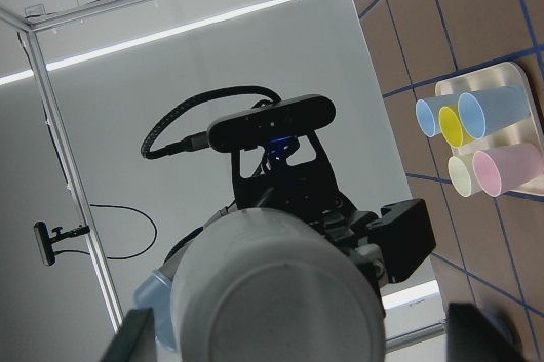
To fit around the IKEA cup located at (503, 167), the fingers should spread 6.7 cm.
